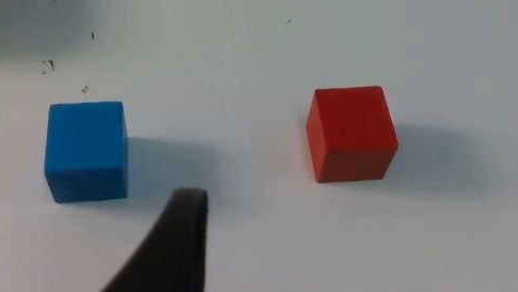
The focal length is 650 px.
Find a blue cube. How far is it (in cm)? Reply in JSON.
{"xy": [87, 150], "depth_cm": 41.7}
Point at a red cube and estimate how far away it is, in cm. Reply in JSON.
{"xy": [351, 133], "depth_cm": 43.1}
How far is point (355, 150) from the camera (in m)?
0.426
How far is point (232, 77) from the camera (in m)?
0.516
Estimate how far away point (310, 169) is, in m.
0.470
